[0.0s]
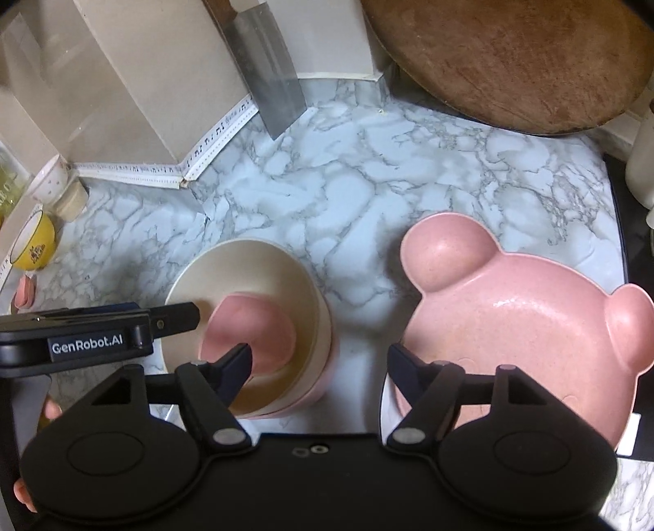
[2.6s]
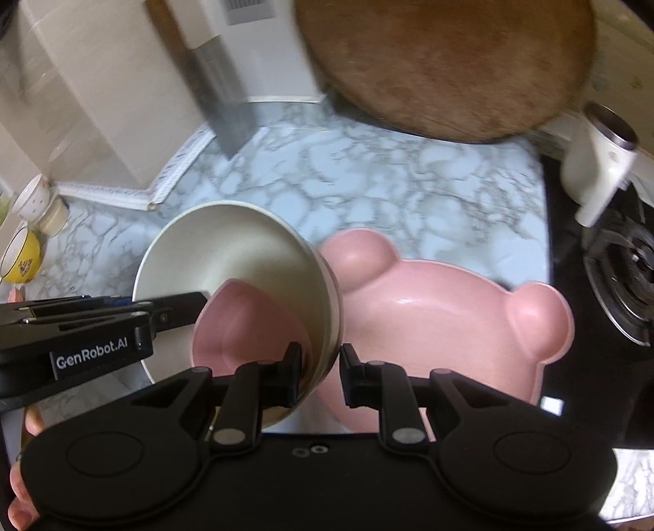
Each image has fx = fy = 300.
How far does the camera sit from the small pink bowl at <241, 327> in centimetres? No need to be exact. 17
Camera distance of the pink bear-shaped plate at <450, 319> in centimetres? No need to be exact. 26
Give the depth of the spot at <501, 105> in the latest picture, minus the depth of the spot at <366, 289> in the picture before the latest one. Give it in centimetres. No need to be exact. 4
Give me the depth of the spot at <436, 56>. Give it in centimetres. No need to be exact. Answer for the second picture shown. 28
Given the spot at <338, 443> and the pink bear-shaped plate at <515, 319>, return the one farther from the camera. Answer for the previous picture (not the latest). pink bear-shaped plate at <515, 319>
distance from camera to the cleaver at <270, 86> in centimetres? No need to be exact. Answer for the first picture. 36
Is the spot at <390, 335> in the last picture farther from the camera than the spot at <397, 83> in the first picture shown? No
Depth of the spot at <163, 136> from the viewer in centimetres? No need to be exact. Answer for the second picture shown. 35
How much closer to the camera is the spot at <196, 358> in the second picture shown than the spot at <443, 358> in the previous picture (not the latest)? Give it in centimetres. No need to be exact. 4
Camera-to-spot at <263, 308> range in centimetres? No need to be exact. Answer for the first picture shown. 19
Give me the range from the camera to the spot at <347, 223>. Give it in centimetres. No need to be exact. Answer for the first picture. 31
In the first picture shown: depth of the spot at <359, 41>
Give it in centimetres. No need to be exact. 31
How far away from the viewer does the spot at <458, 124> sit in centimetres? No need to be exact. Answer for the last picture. 37
